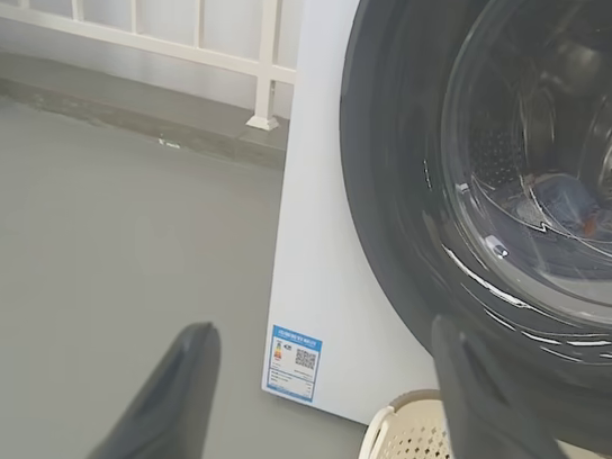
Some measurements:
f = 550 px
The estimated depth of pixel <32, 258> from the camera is 92.3 cm.
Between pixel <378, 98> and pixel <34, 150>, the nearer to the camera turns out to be pixel <378, 98>.
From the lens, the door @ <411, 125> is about 48.8 cm away.
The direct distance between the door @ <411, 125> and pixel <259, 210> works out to 67.2 cm.
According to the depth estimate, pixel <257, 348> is 78.6 cm from the camera.
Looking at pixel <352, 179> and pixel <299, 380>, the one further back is pixel <299, 380>.
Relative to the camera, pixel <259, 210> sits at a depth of 113.0 cm.
